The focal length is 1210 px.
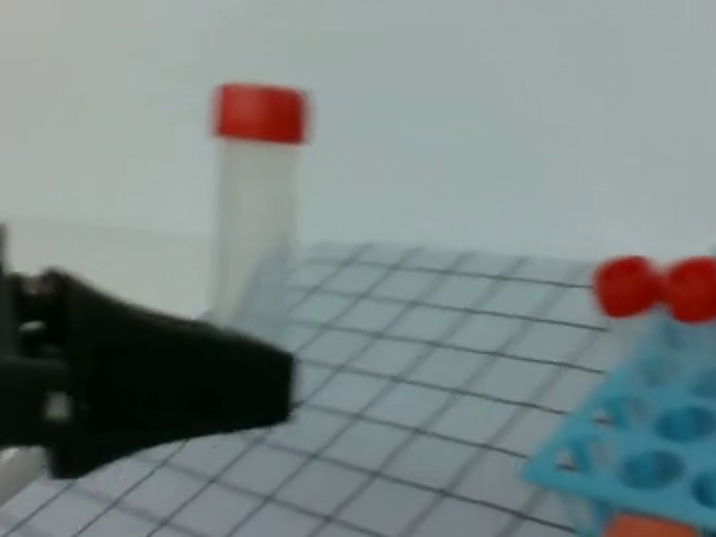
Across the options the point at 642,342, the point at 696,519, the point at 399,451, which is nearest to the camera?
the point at 696,519

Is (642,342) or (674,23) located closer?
(642,342)

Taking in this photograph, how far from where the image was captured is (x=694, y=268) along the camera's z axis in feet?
1.80

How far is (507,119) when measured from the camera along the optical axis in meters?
0.78

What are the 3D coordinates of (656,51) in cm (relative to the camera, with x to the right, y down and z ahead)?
(16.5, -12.0, 68.4)

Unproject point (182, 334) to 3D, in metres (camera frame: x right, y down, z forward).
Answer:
(-0.051, 0.019, 0.349)

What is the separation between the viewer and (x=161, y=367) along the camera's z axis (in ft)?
1.14

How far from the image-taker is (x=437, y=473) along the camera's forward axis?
0.64m

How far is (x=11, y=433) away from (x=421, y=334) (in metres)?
0.46

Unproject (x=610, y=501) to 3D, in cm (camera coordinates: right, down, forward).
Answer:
(10.3, 9.6, 50.5)

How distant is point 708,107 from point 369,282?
27.0 cm

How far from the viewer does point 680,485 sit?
49.5 centimetres

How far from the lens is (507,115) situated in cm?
77.3

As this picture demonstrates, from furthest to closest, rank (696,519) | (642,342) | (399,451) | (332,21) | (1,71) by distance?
(1,71) → (332,21) → (399,451) → (642,342) → (696,519)

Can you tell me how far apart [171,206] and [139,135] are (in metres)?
0.07

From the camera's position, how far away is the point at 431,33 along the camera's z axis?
773mm

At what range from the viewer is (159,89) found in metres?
0.98

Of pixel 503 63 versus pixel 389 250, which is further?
pixel 389 250

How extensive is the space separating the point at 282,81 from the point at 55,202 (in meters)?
0.39

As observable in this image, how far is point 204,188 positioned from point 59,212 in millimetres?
233

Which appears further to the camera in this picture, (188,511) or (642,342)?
(188,511)

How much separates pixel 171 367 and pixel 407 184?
1.735 feet

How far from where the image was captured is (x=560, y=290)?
76.1cm
